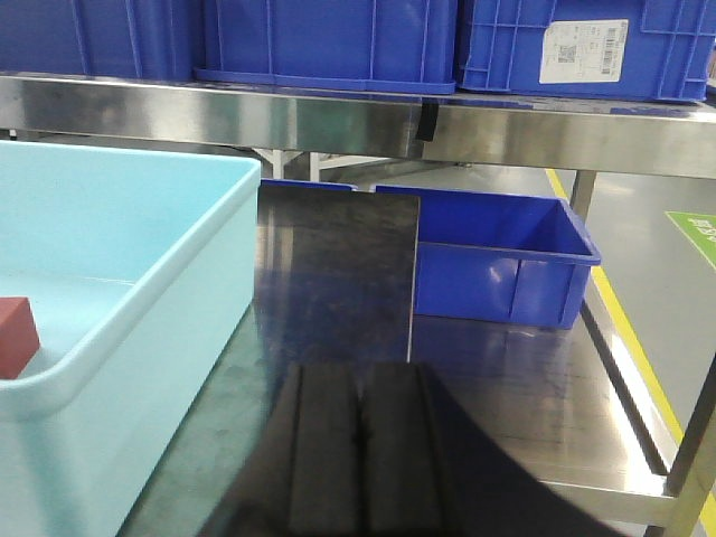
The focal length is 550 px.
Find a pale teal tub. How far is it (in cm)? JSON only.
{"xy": [128, 246], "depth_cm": 40.9}
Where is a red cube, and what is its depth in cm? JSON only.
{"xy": [18, 332], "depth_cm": 31.9}
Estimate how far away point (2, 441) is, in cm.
17.6
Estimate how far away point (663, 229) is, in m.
2.632
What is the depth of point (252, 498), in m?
0.076
